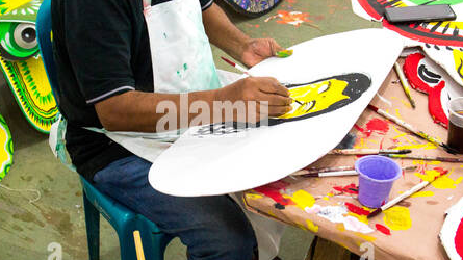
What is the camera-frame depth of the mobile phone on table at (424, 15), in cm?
187.4
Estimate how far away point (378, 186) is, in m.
1.259
